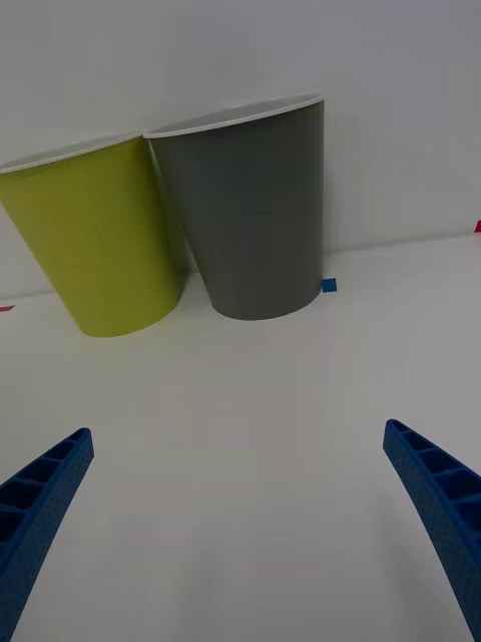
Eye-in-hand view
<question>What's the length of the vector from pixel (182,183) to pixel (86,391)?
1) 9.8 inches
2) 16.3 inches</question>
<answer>1</answer>
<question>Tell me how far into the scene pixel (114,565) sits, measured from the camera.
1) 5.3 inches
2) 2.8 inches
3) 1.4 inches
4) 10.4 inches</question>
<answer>4</answer>
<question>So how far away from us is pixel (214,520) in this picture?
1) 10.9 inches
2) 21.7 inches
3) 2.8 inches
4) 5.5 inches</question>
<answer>1</answer>
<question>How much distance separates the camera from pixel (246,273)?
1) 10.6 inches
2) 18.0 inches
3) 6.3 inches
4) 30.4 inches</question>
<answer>2</answer>
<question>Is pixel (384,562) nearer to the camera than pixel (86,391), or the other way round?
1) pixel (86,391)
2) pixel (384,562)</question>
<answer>2</answer>
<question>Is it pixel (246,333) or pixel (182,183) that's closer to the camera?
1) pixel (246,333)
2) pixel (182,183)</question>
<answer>2</answer>
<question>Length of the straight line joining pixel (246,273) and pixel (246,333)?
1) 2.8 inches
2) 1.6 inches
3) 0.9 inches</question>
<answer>1</answer>
